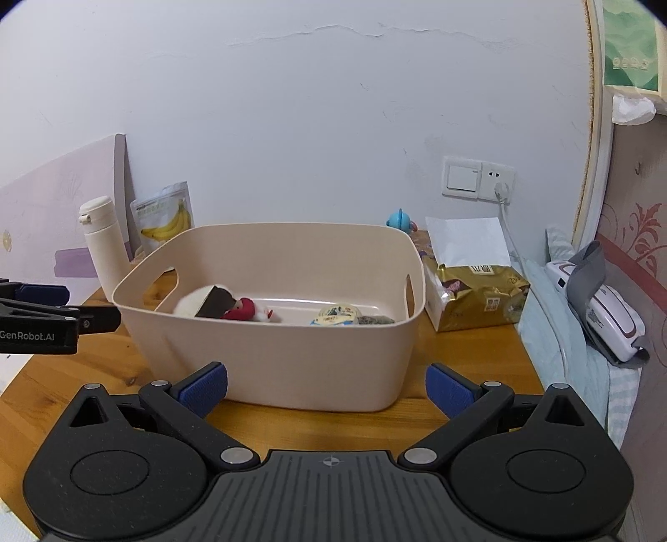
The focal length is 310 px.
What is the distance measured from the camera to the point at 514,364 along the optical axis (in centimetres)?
32.7

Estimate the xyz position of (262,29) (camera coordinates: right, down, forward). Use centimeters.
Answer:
(-14.3, -56.7, 47.7)

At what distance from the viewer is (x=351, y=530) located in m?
0.038

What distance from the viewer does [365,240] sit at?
15.26 inches

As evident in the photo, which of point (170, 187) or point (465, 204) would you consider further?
point (465, 204)

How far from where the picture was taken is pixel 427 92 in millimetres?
528

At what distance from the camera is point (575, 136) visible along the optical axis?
50.4 centimetres

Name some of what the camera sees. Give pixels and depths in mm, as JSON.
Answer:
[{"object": "gold packet", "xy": [479, 292], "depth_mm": 354}]

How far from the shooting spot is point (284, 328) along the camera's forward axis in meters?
0.213

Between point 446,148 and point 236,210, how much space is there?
0.508 metres

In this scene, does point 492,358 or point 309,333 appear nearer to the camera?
point 309,333

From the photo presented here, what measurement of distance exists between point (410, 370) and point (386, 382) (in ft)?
0.308

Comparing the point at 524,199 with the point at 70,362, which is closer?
the point at 70,362

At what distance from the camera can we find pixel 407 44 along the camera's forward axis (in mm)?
474

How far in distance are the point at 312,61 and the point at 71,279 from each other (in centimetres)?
93.1

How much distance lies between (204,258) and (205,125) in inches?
15.93

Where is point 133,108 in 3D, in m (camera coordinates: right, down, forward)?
(-0.507, -0.478, 0.578)

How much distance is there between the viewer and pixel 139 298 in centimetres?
29.9
